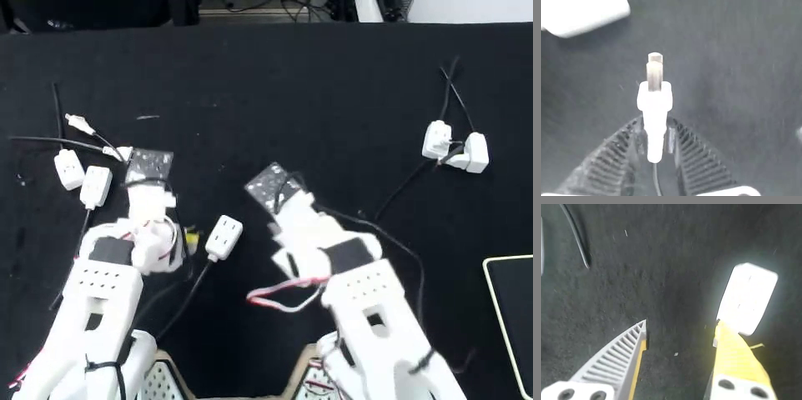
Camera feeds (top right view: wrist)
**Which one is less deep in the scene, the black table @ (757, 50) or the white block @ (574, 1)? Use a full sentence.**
Depth-wise, of the black table @ (757, 50) and the white block @ (574, 1), the nearer is the white block.

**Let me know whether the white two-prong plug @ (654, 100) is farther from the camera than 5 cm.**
Yes.

